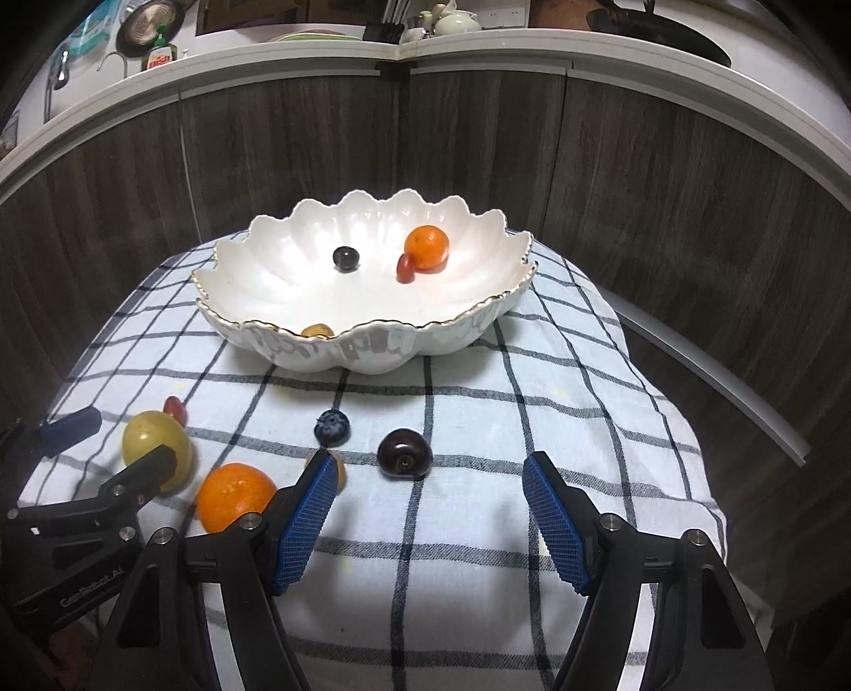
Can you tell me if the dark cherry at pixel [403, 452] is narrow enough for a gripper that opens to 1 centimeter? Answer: nope
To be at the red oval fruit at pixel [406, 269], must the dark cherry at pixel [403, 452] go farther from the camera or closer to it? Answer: farther
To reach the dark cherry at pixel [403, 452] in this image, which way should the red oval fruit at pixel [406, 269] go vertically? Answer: down
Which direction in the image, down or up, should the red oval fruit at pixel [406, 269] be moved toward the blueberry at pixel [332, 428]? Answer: down
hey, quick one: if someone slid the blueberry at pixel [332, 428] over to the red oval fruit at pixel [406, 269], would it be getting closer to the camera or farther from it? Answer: farther
